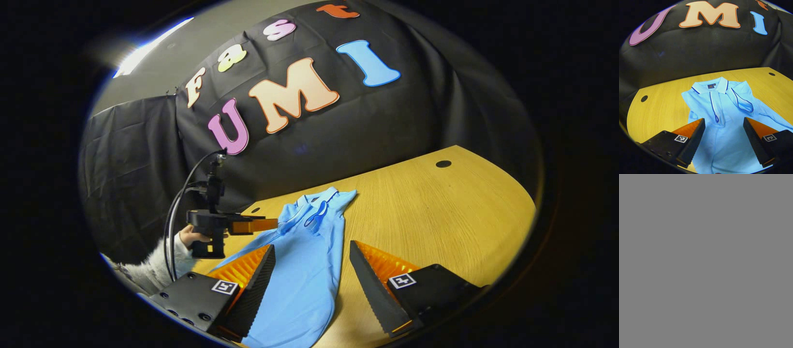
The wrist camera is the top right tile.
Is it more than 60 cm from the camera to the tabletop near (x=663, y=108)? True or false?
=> false
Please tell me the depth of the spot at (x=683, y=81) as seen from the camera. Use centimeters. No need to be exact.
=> 41
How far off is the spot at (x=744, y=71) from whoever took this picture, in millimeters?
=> 435
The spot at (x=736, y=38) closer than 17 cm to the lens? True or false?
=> false
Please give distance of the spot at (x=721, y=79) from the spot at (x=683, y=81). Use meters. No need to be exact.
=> 0.20
